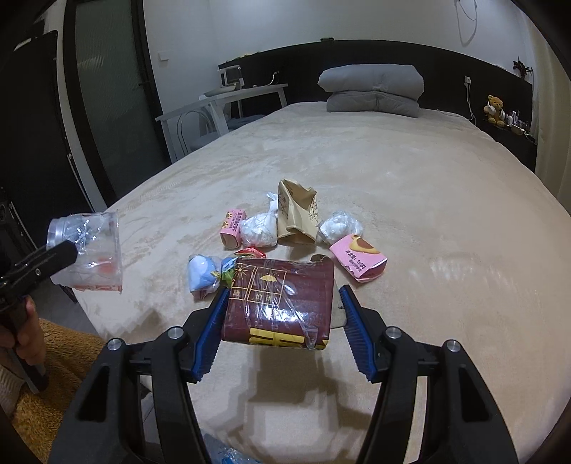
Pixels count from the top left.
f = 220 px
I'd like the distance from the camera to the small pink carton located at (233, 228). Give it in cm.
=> about 31.0 centimetres
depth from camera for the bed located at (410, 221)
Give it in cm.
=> about 28.7 centimetres
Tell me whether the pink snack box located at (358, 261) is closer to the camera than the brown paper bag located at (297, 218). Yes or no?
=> yes
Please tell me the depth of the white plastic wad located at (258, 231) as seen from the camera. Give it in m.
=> about 0.286 metres
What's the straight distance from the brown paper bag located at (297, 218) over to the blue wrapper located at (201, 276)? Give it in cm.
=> about 13.2 centimetres
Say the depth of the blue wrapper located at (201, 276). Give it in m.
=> about 0.236 metres
